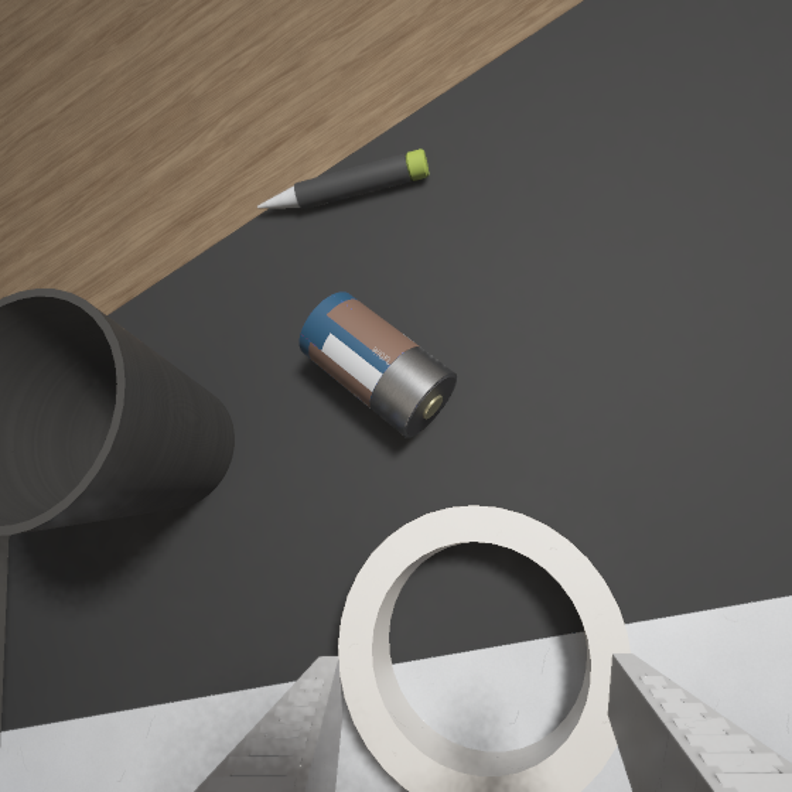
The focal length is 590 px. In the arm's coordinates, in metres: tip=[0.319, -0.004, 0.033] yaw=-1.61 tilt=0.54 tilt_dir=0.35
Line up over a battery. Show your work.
Battery: pixel (376, 364)
Going straight down, the gripper lands at: (509, 616)
Gap right in the picture ≈ -0.044 m
Gap up in the picture ≈ 0.097 m
Picture right, in the arm's axes = (cos(yaw), sin(yaw)) = (cos(-1.61), sin(-1.61)) = (-0.039, -0.999)
Picture up, in the arm's axes = (-sin(yaw), cos(yaw)) = (0.999, -0.039)
Move = gap right * picture right + gap up * picture up = -0.044 * (-0.039, -0.999) + 0.097 * (0.999, -0.039) = (0.099, 0.040) m
Goal = tip + move = (0.319, -0.004) + (0.099, 0.040) = (0.418, 0.036) m
Distance to move = sqrt(0.099^2 + 0.040^2) = 0.107 m
Already lined up (within 0.02 m)? 0.107 >= 0.02, so no
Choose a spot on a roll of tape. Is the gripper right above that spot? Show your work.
Roll of tape: pixel (402, 724)
Going straight down, the gripper lands at: (509, 616)
Gap right in the picture ≈ -0.039 m
Gap up in the picture ≈ -0.035 m
Picture right, in the arm's axes = (cos(yaw), sin(yaw)) = (cos(-1.61), sin(-1.61)) = (-0.039, -0.999)
Picture up, in the arm's axes = (-sin(yaw), cos(yaw)) = (0.999, -0.039)
Move = gap right * picture right + gap up * picture up = -0.039 * (-0.039, -0.999) + (-0.035) * (0.999, -0.039) = (-0.033, 0.040) m
Goal = tip + move = (0.319, -0.004) + (-0.033, 0.040) = (0.286, 0.036) m
Distance to move = sqrt((-0.033)^2 + 0.040^2) = 0.052 m
Lined up (within 0.02 m)? 0.052 >= 0.02, so no
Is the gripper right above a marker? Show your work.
Marker: pixel (352, 181)
Going straight down, the gripper lands at: (509, 616)
Gap right in the picture ≈ -0.062 m
Gap up in the picture ≈ 0.194 m
Picture right, in the arm's axes = (cos(yaw), sin(yaw)) = (cos(-1.61), sin(-1.61)) = (-0.039, -0.999)
Picture up, in the arm's axes = (-sin(yaw), cos(yaw)) = (0.999, -0.039)
Move = gap right * picture right + gap up * picture up = -0.062 * (-0.039, -0.999) + 0.194 * (0.999, -0.039) = (0.196, 0.054) m
Goal = tip + move = (0.319, -0.004) + (0.196, 0.054) = (0.515, 0.050) m
Distance to move = sqrt(0.196^2 + 0.054^2) = 0.203 m
Lined up (within 0.02 m)? 0.203 >= 0.02, so no
